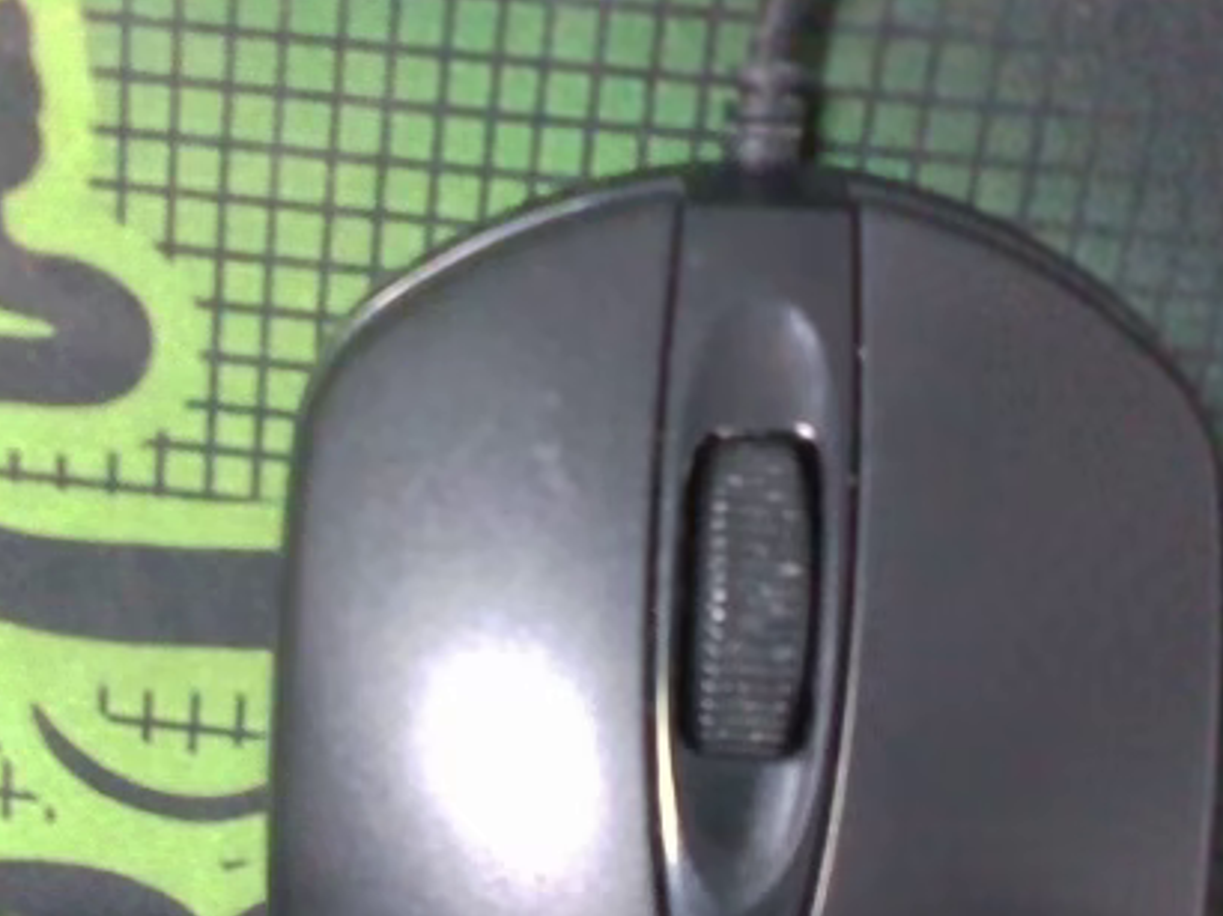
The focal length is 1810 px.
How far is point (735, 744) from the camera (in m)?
0.108
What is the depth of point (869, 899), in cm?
10.9
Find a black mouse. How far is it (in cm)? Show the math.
Position in the image: (738, 747)
Opposite edges: (275, 768), (1212, 768)
Span in pixels = 1212 - 275 = 937 px
True span ≈ 5.8 cm
Depth = focal length · true span / span in pixels = 1810 · 5.8 / 937 = 11.2 cm
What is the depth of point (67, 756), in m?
0.144
